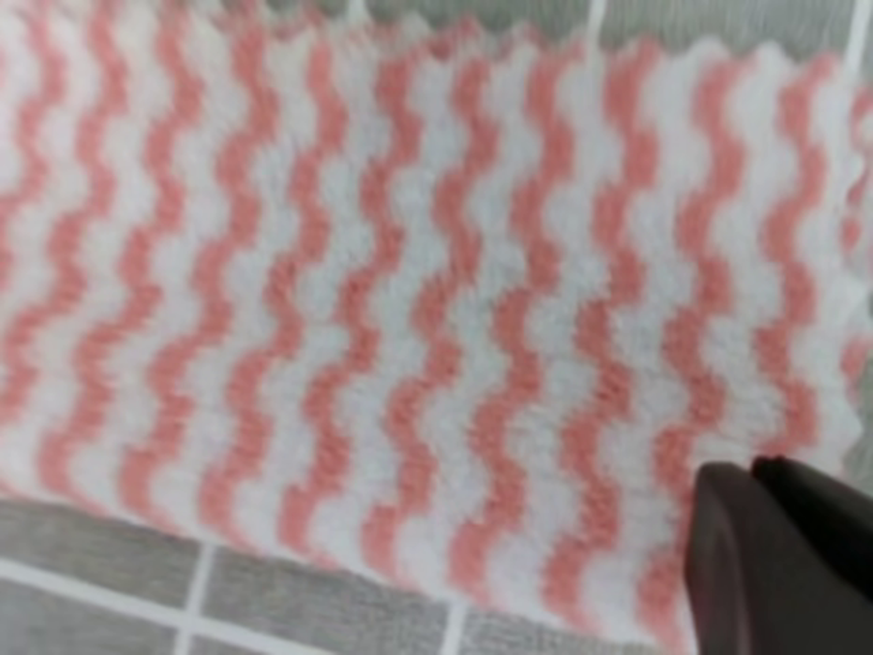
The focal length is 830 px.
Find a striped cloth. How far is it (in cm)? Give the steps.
Pixel: (411, 300)
Endpoints: (406, 587), (447, 30)
Apparent size = sqrt((447 - 406)^2 + (587 - 30)^2) = 559 px
True size ≈ 10.8 cm
Depth = focal length * true size / apparent size = 830 * 10.8 / 559 = 16.0 cm
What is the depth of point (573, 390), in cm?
15.3
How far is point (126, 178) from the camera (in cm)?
17.2
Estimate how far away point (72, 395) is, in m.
0.166
